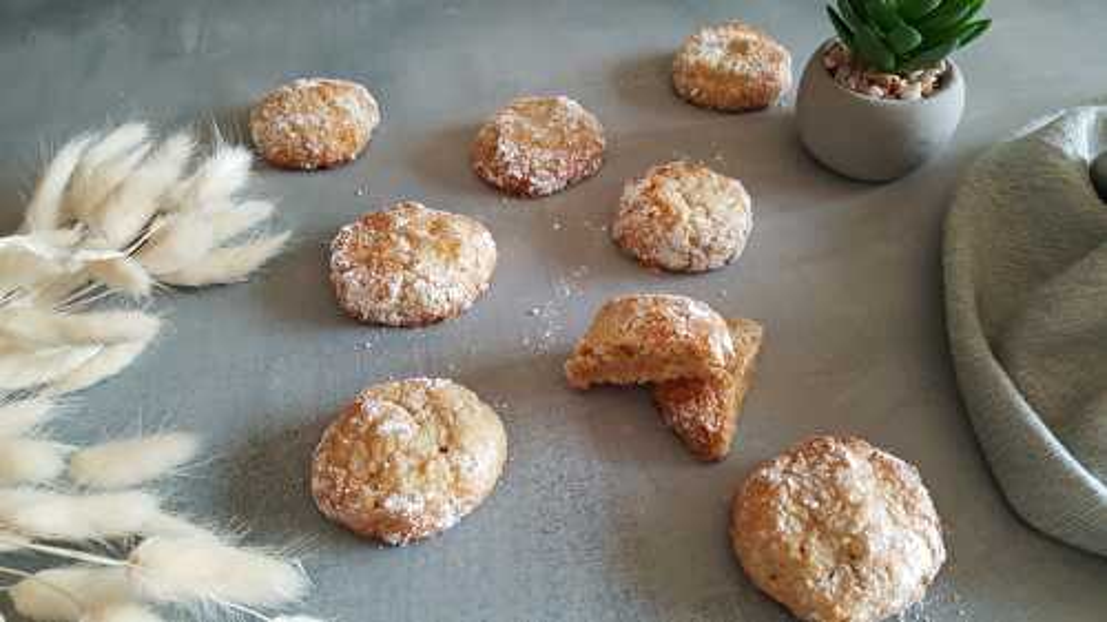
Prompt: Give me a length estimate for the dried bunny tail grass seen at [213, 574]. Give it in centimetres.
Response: 4.6

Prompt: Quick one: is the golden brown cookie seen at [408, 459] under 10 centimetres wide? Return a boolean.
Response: true

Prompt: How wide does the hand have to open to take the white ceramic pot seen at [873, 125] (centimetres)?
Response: 5.6

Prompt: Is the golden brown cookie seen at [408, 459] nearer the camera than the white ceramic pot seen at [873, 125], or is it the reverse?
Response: golden brown cookie

